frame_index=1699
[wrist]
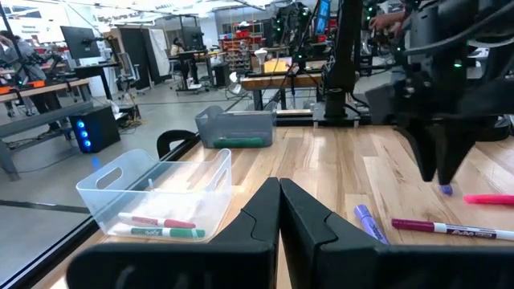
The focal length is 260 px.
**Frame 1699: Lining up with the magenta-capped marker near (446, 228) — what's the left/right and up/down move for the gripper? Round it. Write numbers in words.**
right by twenty-two centimetres; down by fifteen centimetres

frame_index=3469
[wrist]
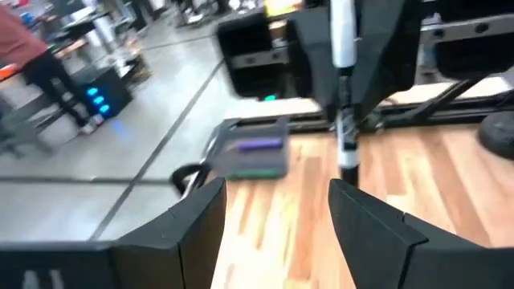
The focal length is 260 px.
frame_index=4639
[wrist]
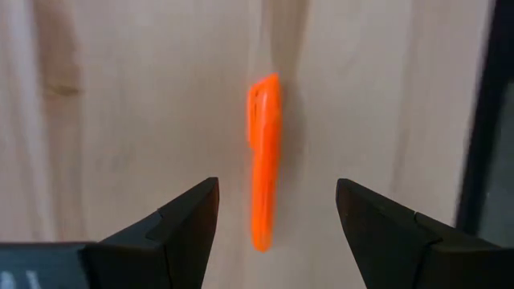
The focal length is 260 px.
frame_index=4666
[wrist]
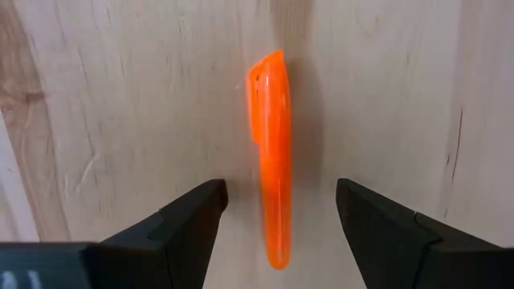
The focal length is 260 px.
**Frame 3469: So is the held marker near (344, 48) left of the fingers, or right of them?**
right

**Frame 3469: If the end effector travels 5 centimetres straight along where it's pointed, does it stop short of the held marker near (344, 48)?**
no

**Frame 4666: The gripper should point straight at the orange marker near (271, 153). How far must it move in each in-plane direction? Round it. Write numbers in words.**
left by one centimetre; up by three centimetres

